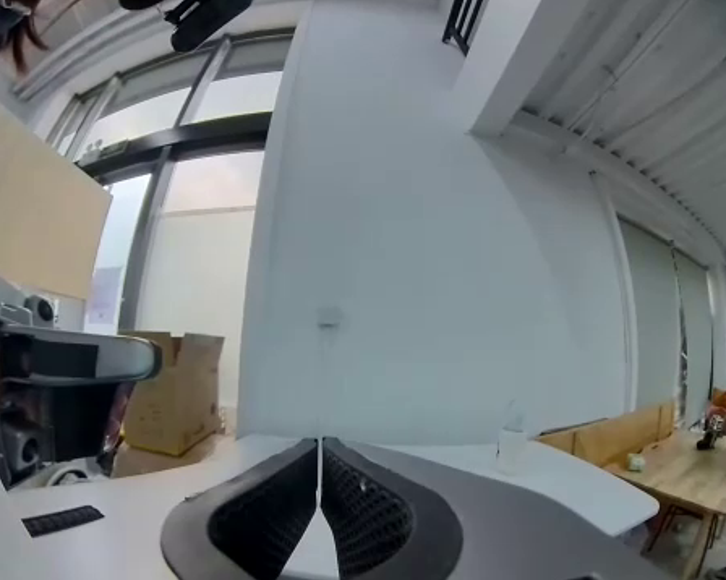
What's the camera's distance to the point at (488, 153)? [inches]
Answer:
53.7 in.
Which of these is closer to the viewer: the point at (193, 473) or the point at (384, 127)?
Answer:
The point at (193, 473).
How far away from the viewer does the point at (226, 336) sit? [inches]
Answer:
48.0 in.
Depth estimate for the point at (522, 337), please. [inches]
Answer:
44.1 in.
